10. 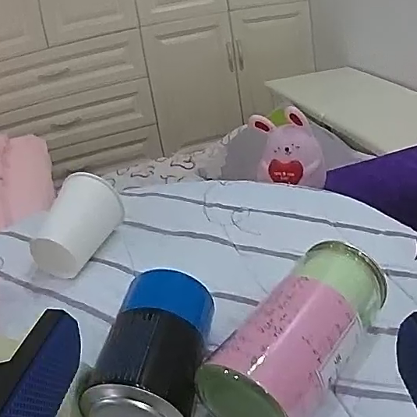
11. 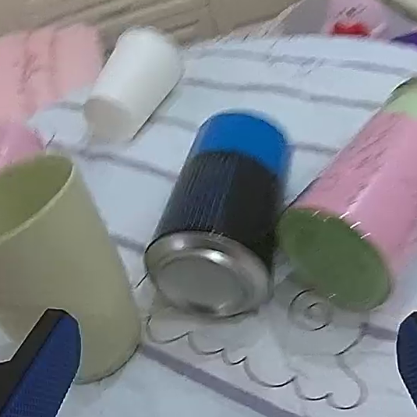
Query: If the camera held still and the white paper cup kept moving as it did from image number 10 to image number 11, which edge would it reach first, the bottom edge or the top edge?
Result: The top edge.
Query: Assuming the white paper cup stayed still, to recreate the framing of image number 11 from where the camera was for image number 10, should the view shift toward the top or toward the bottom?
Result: Toward the bottom.
